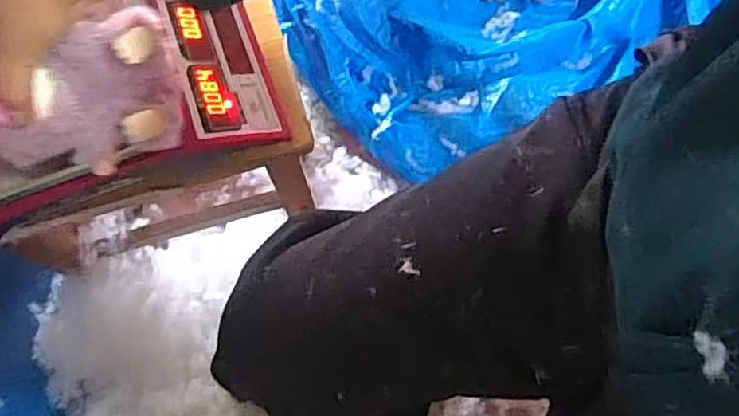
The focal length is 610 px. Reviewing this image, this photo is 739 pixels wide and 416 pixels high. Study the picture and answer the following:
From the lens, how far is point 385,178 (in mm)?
1014

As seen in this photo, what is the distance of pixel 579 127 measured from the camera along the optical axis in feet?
1.465

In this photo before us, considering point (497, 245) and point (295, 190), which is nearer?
point (497, 245)

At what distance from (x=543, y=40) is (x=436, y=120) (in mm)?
256

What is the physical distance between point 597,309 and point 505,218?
8.6 cm

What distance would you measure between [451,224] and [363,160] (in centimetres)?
62.2

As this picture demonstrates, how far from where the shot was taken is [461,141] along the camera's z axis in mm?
1027

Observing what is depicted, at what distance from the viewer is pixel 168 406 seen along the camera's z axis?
62.7cm

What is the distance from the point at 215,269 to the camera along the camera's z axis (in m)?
0.768

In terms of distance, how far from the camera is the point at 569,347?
431 millimetres

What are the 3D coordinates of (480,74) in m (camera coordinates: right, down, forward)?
(0.203, -0.245, 1.113)

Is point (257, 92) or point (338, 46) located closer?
point (257, 92)

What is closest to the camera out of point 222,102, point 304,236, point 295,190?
point 304,236

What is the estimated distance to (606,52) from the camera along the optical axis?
1.084m

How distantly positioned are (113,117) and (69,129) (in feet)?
0.101

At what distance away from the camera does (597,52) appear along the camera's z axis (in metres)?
1.085

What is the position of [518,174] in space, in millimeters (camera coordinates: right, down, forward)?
(105, -24, 432)

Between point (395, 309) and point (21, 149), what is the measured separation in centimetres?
28.6

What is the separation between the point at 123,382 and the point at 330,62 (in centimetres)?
59.0

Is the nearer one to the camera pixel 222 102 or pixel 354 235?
pixel 354 235

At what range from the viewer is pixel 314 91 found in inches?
41.69

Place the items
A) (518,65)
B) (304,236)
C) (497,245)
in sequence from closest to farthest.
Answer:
(497,245)
(304,236)
(518,65)

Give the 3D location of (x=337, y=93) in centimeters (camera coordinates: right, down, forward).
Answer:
(-5.5, -19.4, 102.6)
